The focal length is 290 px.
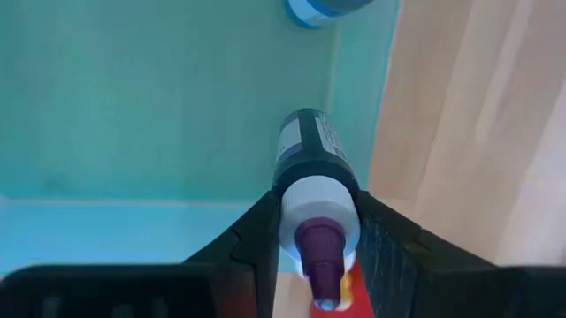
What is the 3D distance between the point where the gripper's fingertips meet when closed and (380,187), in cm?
13.7

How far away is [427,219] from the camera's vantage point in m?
0.242

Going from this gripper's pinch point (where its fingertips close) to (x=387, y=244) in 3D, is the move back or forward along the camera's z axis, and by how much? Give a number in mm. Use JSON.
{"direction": "back", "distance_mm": 38}

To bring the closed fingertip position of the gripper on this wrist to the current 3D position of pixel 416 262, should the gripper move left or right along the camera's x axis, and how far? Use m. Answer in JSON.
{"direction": "right", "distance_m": 0.017}

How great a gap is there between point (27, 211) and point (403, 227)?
9.89 inches

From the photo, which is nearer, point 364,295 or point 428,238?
point 428,238

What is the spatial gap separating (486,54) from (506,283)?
8.64 inches

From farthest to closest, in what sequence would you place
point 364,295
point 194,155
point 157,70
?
point 364,295, point 194,155, point 157,70

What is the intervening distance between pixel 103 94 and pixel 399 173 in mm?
218

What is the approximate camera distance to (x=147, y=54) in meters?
0.180

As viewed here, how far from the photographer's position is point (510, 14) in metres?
0.195

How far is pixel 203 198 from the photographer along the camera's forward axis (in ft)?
0.707

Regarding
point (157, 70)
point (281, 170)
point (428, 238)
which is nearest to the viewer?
point (428, 238)

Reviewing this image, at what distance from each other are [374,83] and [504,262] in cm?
21.6

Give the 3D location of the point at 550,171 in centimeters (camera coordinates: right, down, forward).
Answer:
(22.5, 1.1, 23.9)

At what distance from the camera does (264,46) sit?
18.6 cm

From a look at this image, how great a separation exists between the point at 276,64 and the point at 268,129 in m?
0.044

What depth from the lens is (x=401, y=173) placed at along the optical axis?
22.6 cm

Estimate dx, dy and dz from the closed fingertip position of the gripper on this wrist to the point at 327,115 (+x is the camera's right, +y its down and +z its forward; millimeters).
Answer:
(22, -49, 96)

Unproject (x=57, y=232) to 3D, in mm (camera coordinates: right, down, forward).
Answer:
(-167, 55, 212)

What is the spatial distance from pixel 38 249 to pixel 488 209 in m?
0.362

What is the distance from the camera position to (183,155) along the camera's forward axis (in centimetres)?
20.4

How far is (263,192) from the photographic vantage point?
0.718 ft

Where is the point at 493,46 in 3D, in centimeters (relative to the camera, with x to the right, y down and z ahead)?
(14.8, -7.9, 20.1)

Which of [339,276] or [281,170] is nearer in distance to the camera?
[339,276]

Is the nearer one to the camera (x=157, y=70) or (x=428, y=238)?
(x=428, y=238)

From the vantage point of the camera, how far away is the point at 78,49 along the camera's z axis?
0.576 feet
